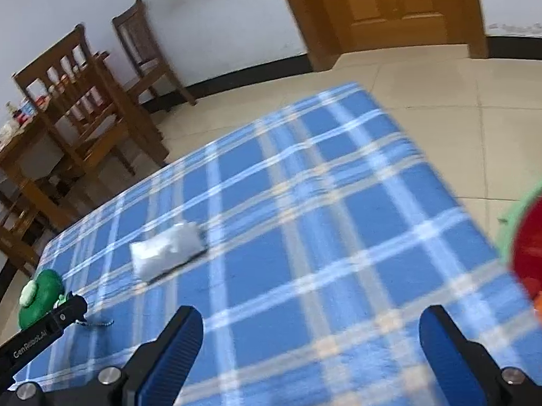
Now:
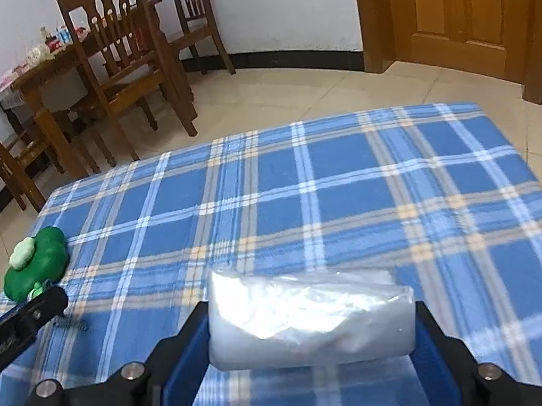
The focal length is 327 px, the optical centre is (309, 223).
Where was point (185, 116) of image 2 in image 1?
[157, 155]
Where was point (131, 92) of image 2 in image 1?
[101, 145]
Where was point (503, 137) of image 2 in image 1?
[374, 104]
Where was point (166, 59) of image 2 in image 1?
[125, 107]
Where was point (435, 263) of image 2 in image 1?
[297, 220]
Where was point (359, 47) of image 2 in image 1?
[303, 49]
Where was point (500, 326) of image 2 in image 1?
[348, 257]
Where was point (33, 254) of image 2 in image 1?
[36, 291]
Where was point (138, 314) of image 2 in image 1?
[111, 310]
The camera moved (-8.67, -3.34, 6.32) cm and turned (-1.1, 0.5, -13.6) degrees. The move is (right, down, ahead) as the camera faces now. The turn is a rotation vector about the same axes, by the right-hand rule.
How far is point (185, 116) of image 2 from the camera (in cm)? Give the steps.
Match in image 1: (157, 155)
Lens distortion: too large to triangulate
Estimated depth ≈ 151.0 cm
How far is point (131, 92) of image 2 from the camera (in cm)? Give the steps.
Match in image 1: (101, 145)
Lens distortion: too large to triangulate
Estimated depth ≈ 116.0 cm
